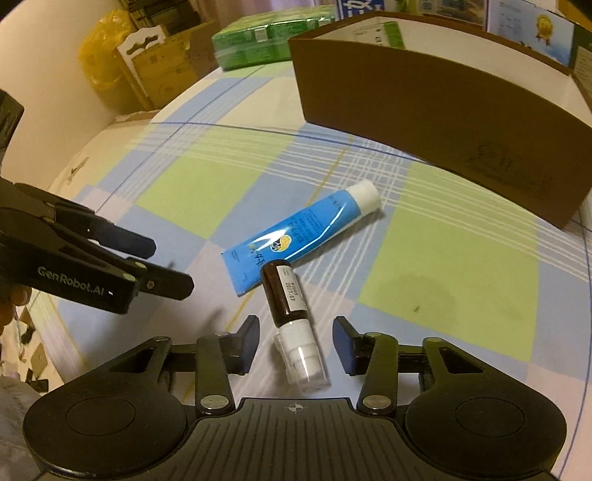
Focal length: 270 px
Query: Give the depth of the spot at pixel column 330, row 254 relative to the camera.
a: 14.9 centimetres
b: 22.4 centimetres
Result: b
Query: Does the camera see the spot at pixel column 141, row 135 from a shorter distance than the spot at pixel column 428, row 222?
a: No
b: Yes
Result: a
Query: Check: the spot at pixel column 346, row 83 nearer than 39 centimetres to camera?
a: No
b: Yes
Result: b
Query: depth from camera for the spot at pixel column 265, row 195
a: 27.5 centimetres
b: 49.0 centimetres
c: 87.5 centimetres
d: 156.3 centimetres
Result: a
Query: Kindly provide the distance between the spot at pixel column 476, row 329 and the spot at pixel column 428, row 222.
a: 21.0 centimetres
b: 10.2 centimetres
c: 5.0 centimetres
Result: b
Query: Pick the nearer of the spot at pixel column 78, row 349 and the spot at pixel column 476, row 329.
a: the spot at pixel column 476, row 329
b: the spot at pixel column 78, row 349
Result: a
